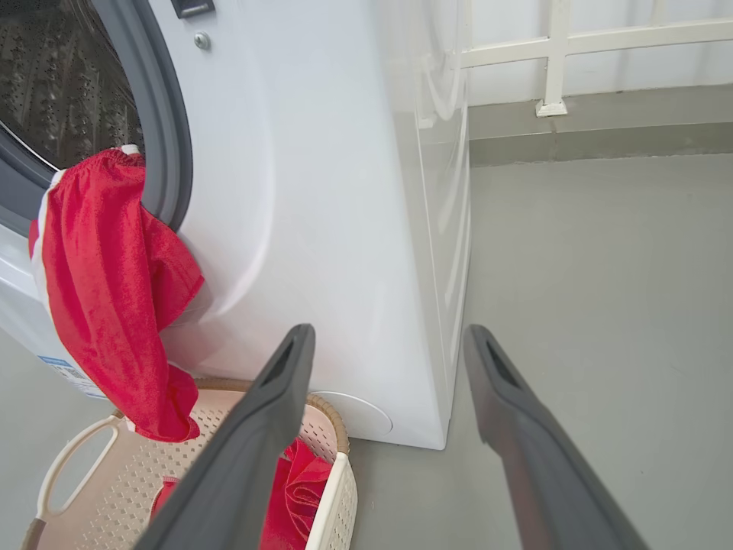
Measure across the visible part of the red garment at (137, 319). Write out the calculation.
Actual size ~ 26.4 cm
Edges: (63, 171), (196, 436)
Apparent size = sqrt((196 - 63)**2 + (436 - 171)**2) = 297 px
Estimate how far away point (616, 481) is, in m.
0.381
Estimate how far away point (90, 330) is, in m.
0.301
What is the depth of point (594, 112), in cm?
90.2
